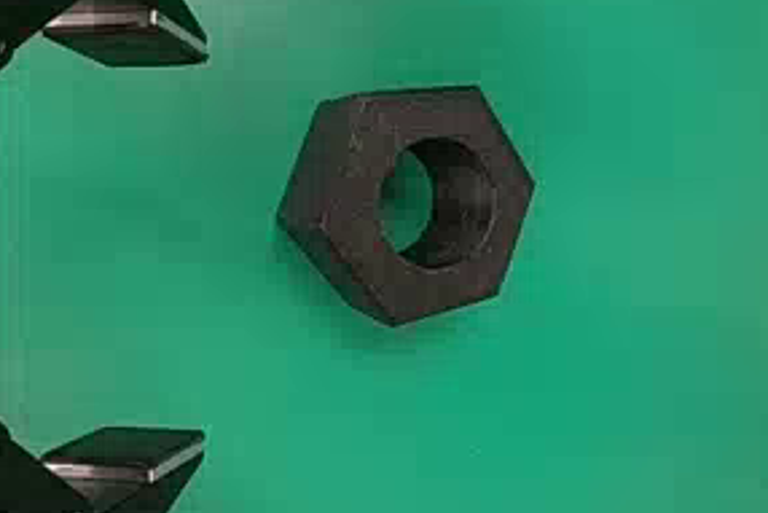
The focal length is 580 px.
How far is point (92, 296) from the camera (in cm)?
20.5
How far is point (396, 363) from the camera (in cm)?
27.5
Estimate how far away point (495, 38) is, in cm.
28.6
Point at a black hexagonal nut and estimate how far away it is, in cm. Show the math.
Pixel: (409, 286)
Edges: (283, 206), (527, 206)
Span in pixels = 527 − 283 = 244 px
Actual span ≈ 9.8 cm
Distance from the camera = focal length × actual span / span in pixels = 580 × 9.8 / 244 = 23.3 cm
